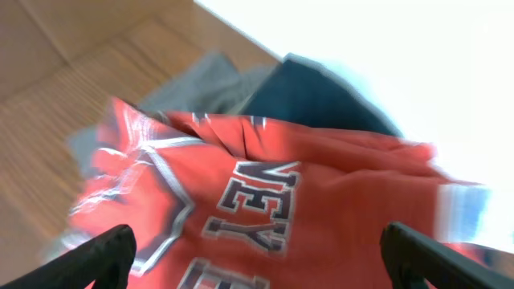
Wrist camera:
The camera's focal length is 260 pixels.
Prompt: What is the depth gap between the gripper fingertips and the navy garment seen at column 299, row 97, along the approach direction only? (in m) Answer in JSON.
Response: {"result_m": 0.199}

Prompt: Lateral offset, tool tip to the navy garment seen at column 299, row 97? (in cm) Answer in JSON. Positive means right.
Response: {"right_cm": 4.2}

